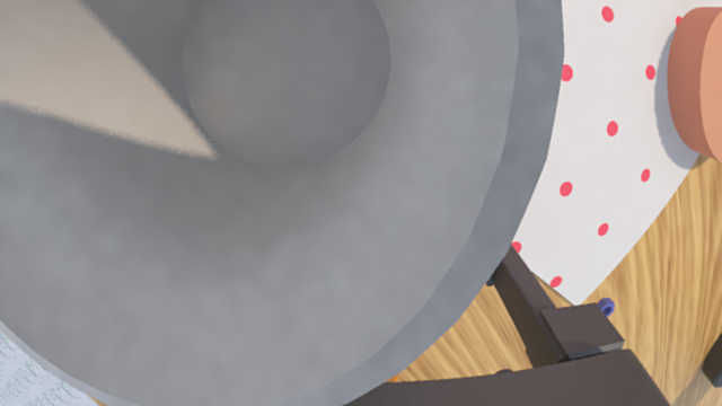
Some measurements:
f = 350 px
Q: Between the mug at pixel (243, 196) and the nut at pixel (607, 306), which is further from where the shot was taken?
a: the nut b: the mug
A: a
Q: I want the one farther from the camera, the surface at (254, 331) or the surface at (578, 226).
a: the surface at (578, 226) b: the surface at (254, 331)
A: a
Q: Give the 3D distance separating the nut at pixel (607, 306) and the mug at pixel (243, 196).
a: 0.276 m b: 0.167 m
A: b
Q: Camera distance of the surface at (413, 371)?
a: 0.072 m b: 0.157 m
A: b
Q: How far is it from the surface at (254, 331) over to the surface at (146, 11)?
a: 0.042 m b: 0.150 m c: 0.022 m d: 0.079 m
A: d
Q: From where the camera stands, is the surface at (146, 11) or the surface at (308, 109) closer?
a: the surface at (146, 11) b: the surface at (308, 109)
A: a
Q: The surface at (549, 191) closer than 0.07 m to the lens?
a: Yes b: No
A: b
